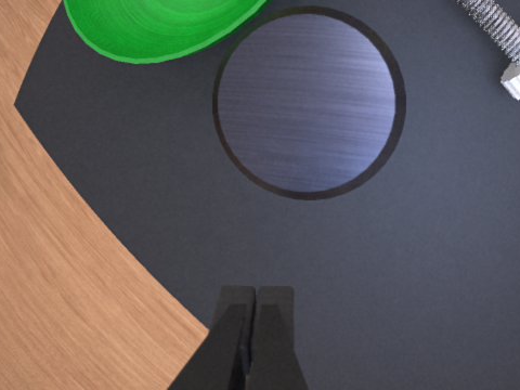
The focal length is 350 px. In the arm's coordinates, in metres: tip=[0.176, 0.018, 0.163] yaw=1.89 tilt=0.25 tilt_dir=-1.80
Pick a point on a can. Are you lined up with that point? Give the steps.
Can: pixel (309, 103)
Where the gripper would land: (324, 183)
Gap right in the image ≈ 0.010 m (measured in the arm's xy plane; from this camera angle, the point appears left of the landing spot)
Gap up in the image ≈ 0.053 m
Image right, in the arm's axes = (cos(yaw), sin(yaw)) = (cos(1.89), sin(1.89)) = (-0.314, 0.949)
Image up, in the arm's axes = (-sin(yaw), cos(yaw)) = (-0.949, -0.314)
Move = gap right * image right + gap up * image up = 0.010 * (-0.314, 0.949) + 0.053 * (-0.949, -0.314) = (-0.053, -0.007) m
New position = tip + move = (0.176, 0.018) + (-0.053, -0.007) = (0.123, 0.011) m
Length of the move = sqrt((-0.053)^2 + (-0.007)^2) = 0.053 m
Lined up (within 0.02 m)? 0.053 >= 0.02, so no
